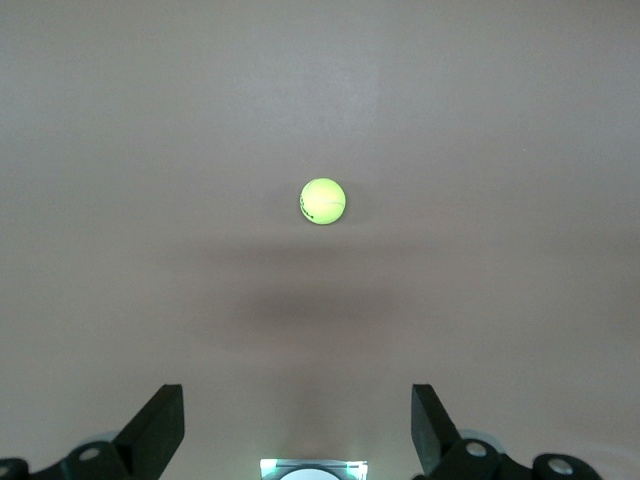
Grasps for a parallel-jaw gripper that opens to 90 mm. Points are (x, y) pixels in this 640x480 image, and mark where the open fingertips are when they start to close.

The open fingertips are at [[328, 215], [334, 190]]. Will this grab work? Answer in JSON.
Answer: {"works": false, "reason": "too_narrow"}

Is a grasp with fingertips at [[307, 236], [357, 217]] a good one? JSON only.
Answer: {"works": false, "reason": "slips"}

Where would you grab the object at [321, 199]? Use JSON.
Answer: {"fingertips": [[293, 200], [351, 201]]}

